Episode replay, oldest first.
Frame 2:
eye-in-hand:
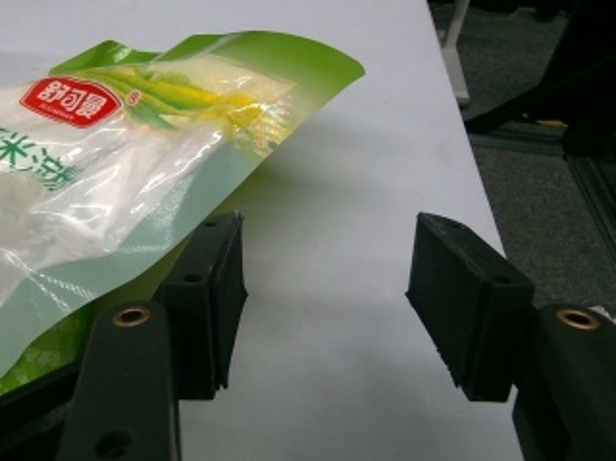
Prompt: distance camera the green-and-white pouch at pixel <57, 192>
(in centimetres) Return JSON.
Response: {"estimate_cm": 10.3}

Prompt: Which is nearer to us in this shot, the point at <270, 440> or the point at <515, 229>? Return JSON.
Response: {"estimate": "point at <270, 440>"}

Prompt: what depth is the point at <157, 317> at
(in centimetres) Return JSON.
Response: {"estimate_cm": 6.4}

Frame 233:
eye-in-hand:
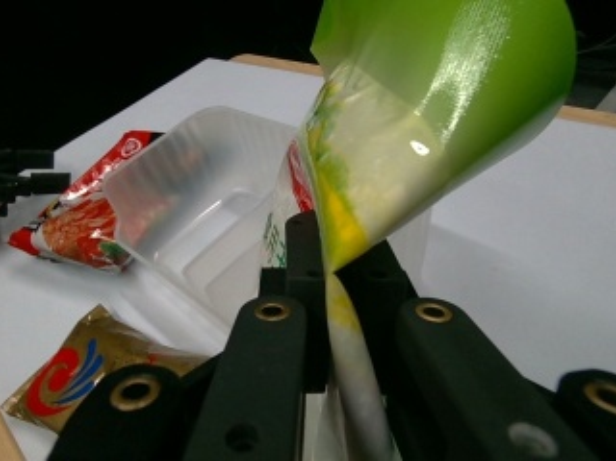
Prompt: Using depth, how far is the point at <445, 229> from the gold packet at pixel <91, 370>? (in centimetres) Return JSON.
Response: {"estimate_cm": 28.1}

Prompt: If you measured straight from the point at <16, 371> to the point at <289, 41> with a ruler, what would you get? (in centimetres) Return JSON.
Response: {"estimate_cm": 155.2}

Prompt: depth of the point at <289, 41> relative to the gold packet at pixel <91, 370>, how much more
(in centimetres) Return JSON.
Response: {"estimate_cm": 133.8}

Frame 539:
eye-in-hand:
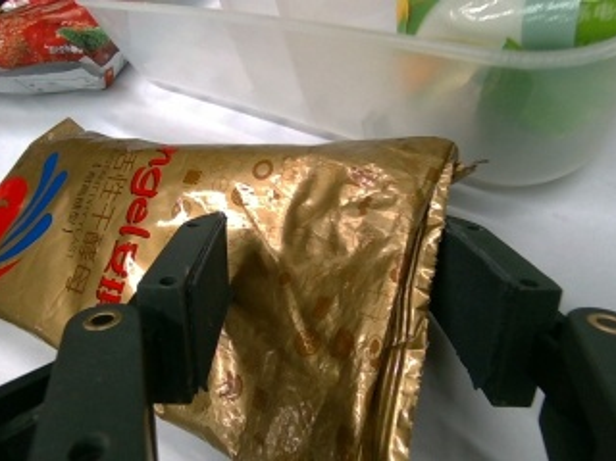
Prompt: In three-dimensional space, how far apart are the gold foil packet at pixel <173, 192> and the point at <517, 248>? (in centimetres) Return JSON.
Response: {"estimate_cm": 9.7}

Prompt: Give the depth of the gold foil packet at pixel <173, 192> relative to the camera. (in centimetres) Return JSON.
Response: {"estimate_cm": 11.9}

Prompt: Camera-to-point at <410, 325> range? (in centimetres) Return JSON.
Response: {"estimate_cm": 8.1}

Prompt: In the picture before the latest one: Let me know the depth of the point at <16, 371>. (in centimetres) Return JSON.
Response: {"estimate_cm": 32.4}

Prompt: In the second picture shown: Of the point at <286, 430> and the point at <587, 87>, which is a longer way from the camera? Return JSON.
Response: {"estimate": "point at <587, 87>"}

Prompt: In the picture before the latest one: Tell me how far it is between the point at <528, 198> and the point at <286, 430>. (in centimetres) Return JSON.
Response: {"estimate_cm": 35.3}

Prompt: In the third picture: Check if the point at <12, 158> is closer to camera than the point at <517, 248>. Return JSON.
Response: {"estimate": false}

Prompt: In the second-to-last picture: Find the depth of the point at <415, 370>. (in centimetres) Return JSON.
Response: {"estimate_cm": 6.6}

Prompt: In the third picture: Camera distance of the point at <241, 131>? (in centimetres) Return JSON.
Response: {"estimate_cm": 18.1}

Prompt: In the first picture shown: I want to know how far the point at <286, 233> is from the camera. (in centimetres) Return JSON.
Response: {"estimate_cm": 15.2}

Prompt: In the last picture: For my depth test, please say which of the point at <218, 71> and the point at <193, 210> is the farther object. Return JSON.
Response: {"estimate": "point at <218, 71>"}

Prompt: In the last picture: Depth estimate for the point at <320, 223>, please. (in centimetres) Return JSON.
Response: {"estimate_cm": 10.0}

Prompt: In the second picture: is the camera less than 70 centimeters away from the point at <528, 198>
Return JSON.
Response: {"estimate": true}

